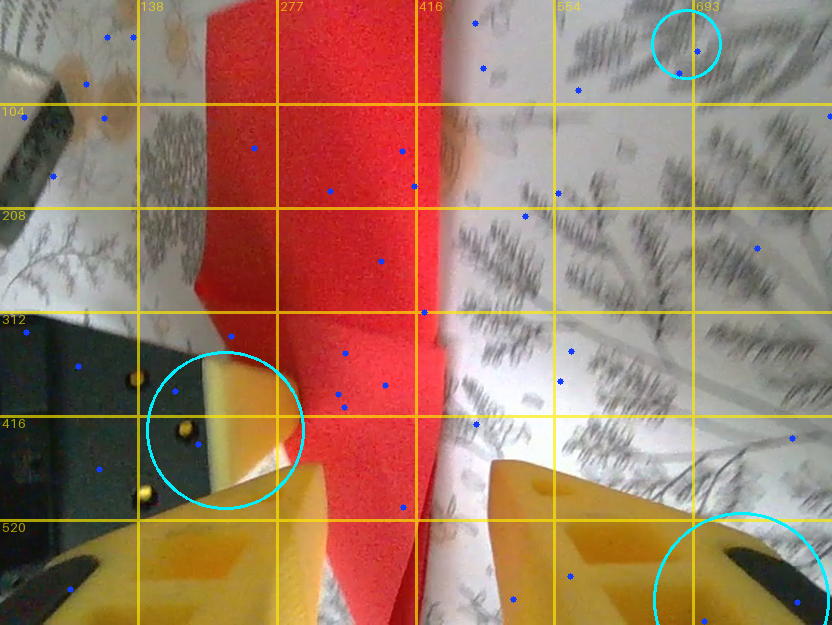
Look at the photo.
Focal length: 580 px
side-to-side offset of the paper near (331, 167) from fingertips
Left 2.1 centimetres
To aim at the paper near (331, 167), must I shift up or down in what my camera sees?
Up
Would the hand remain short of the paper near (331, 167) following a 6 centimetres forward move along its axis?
Yes
